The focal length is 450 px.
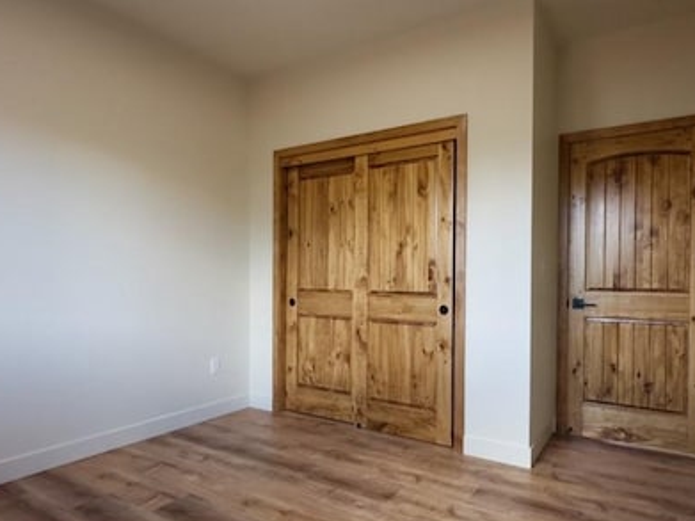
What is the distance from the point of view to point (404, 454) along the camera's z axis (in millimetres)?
2745

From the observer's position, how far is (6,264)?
8.15ft

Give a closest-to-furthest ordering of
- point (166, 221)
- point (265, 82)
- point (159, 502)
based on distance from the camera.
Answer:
point (159, 502) → point (166, 221) → point (265, 82)

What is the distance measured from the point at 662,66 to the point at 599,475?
2543 mm

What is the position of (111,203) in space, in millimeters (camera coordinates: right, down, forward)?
(-1468, -345, 2947)

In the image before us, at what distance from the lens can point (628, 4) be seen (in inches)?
106

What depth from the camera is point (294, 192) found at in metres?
3.73

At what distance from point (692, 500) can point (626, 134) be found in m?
2.17

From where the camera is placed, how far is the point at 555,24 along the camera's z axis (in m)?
2.92

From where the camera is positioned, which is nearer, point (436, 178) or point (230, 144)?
point (436, 178)

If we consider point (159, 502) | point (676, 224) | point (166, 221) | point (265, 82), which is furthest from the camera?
point (265, 82)

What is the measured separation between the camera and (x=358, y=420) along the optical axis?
3261 millimetres

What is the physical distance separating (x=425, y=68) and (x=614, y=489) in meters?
2.70

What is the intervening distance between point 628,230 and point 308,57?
2.59 m

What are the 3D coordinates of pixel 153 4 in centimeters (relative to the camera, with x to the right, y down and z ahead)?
(-117, -155, 292)

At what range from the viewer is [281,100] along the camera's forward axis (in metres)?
3.75

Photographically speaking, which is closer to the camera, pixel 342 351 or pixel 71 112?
pixel 71 112

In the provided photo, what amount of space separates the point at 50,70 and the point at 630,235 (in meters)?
3.65

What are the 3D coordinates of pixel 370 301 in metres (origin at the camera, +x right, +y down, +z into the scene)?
(0.18, 0.31, 3.26)

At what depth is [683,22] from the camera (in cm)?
277

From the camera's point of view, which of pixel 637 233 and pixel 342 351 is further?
pixel 342 351

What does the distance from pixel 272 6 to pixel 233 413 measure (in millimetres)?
2933

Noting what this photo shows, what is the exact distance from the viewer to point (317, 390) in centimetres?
351
